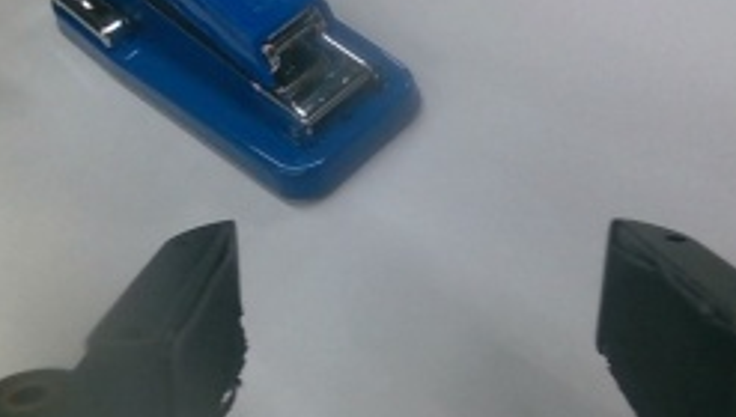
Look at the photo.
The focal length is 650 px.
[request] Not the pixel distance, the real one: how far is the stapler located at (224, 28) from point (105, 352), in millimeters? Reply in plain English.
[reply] Somewhere around 111 mm.
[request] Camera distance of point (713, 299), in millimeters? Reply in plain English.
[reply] About 75 mm from the camera.
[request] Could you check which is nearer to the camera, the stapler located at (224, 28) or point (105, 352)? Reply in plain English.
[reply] Point (105, 352) is closest.
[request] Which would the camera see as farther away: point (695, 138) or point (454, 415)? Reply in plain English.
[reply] Point (695, 138) is more distant.
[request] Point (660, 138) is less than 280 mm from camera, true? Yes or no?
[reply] Yes.
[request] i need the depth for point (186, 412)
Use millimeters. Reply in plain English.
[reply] I'd say 70 mm.
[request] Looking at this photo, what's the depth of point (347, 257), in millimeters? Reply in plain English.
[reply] Its depth is about 156 mm.
